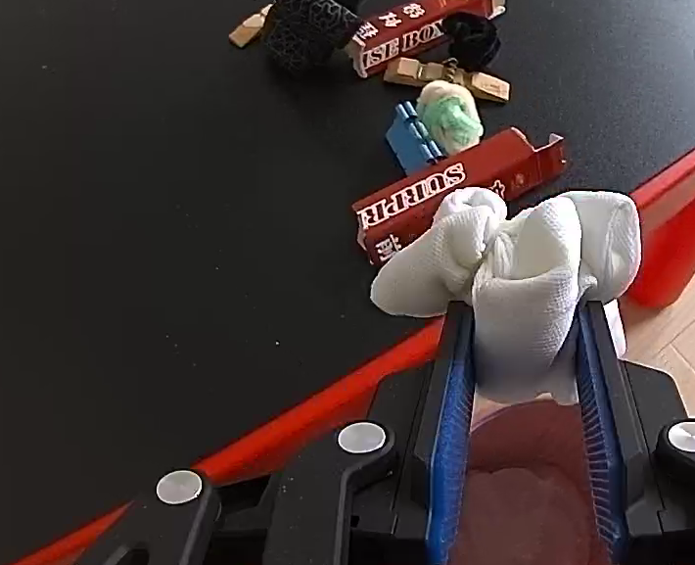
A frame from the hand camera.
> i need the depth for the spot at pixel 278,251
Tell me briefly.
23.5 cm.
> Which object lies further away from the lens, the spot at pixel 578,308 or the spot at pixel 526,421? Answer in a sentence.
I think the spot at pixel 526,421.
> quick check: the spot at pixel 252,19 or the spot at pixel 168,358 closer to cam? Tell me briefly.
Looks like the spot at pixel 168,358.
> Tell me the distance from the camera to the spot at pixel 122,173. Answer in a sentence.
Its depth is about 25.7 cm.
